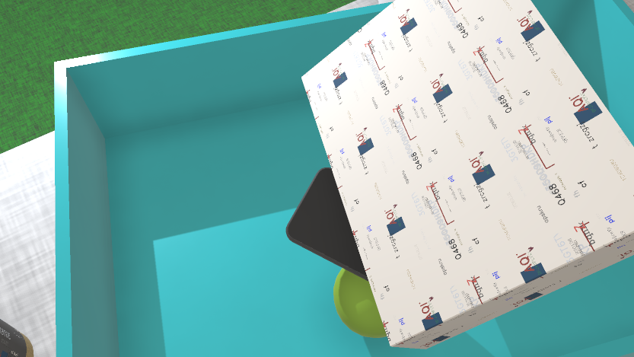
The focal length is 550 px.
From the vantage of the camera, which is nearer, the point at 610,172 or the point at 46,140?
the point at 610,172

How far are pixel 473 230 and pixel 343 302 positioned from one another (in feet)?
0.47

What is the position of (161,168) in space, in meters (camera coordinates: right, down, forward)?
(-0.175, -0.011, 0.617)

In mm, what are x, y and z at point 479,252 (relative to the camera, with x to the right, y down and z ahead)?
(111, 50, 374)

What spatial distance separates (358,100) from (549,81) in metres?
0.16

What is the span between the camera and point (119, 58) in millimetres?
548

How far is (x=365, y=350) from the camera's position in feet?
1.67

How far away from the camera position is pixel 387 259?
41.9 centimetres

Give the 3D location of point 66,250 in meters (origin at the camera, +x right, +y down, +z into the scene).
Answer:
(-0.198, 0.057, 0.435)

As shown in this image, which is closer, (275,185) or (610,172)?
(610,172)

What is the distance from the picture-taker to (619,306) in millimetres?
531

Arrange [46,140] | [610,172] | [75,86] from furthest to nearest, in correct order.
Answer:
[46,140] > [75,86] > [610,172]

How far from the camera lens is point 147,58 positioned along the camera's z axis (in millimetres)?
557

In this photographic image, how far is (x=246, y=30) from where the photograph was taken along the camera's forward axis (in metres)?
0.57

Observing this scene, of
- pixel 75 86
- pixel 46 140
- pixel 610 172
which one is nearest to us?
pixel 610 172

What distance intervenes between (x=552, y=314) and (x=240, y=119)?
0.40 metres

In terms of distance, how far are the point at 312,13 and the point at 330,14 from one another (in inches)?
64.32

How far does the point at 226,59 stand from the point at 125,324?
0.29m

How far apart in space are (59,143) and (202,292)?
19.2 centimetres

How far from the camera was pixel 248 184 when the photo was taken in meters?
0.61

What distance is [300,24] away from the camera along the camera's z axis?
1.883ft

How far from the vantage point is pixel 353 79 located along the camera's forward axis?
1.613ft
